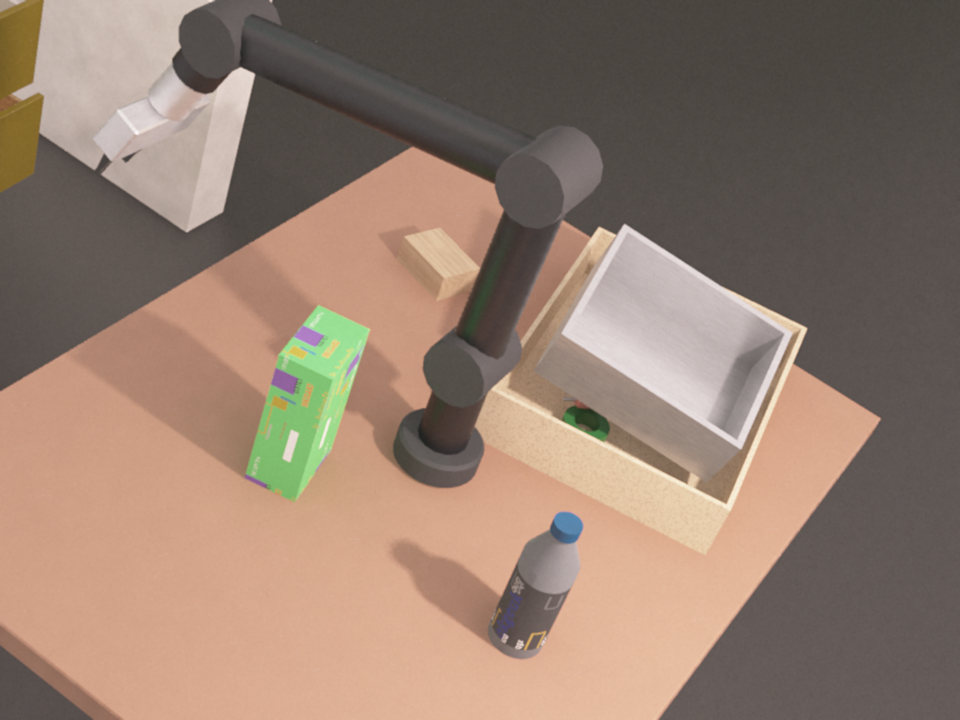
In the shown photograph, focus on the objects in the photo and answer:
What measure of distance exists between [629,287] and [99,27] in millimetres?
1482

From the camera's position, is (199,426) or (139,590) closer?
(139,590)

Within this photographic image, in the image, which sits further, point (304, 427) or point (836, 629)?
point (836, 629)

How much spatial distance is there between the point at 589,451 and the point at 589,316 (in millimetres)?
194

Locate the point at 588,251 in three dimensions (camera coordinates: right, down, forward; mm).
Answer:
(140, -140, 2078)

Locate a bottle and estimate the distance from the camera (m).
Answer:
[537,589], 1.562 m

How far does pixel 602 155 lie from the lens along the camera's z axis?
3.808 m

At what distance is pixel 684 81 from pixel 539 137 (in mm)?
2731

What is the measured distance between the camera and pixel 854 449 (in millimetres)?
2047

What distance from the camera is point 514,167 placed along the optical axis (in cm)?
152.8

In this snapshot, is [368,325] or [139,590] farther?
[368,325]

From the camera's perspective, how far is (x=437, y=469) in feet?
5.758

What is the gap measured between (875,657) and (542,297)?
3.654 feet

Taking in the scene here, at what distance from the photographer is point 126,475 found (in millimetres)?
1660

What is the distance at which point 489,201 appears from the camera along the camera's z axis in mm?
2228

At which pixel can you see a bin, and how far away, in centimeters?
[666, 351], 193.7 centimeters

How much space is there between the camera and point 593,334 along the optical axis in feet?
6.265

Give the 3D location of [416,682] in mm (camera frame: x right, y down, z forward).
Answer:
(-62, 314, 1568)

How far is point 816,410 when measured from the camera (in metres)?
2.086
